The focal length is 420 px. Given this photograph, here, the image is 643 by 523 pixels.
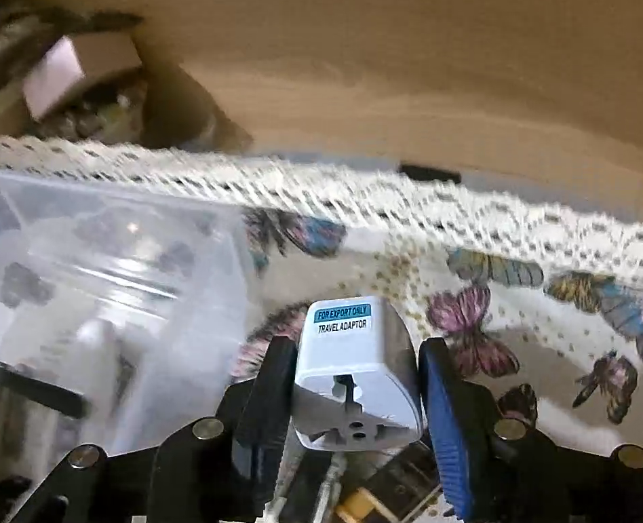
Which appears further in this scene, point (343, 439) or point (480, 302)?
point (480, 302)

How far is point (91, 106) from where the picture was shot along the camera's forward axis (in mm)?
260

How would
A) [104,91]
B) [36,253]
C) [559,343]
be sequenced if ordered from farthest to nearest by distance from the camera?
[104,91] → [36,253] → [559,343]

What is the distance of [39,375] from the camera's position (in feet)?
0.596

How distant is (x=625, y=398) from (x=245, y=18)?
0.323 m

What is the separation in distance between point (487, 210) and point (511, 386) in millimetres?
97

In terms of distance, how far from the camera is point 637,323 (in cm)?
18.0

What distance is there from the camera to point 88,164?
244mm

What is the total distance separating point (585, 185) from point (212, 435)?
30.4 cm

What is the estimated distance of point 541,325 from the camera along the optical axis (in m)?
0.190

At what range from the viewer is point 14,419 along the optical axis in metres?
0.161

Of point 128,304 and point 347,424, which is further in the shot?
point 128,304

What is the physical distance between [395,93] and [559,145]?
122 mm

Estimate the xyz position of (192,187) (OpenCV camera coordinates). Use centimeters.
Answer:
(-8.1, -4.5, 25.1)

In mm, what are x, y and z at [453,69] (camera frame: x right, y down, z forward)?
(84, -124, 241)

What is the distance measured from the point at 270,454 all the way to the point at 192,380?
0.117 meters

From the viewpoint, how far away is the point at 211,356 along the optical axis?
0.192 m

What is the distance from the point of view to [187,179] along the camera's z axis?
0.818ft

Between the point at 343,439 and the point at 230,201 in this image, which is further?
the point at 230,201

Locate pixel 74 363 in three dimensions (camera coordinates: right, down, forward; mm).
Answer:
(-130, 53, 188)

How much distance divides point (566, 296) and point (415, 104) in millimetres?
160

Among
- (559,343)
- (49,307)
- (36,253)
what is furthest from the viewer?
(36,253)

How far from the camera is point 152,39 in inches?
10.80
